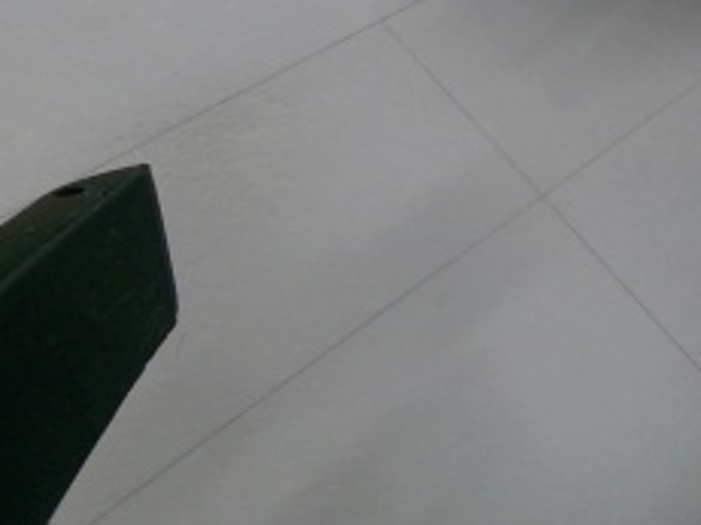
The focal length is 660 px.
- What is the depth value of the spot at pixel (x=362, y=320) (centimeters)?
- Depth: 20 centimeters.
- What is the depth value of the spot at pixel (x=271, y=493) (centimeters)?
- Depth: 18 centimeters.
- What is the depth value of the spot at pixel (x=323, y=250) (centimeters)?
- Depth: 21 centimeters.
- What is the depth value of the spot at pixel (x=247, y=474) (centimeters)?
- Depth: 19 centimeters.
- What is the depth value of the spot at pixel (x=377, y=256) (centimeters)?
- Depth: 21 centimeters.
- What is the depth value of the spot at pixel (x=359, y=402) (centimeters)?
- Depth: 19 centimeters.
